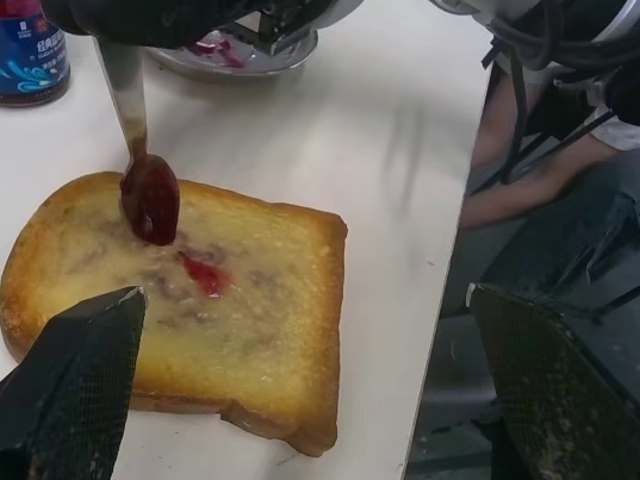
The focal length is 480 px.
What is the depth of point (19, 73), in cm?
24.4
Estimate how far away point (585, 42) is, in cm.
23.3
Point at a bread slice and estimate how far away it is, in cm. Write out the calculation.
Pixel: (248, 354)
Endpoints: (7, 261), (337, 338)
Apparent size = √((337 - 7)² + (338 - 261)²) = 339 px
Physical size ≈ 13.8 cm
Depth = focal length × physical size / apparent size = 480 × 13.8 / 339 = 19.5 cm
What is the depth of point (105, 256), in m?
0.197
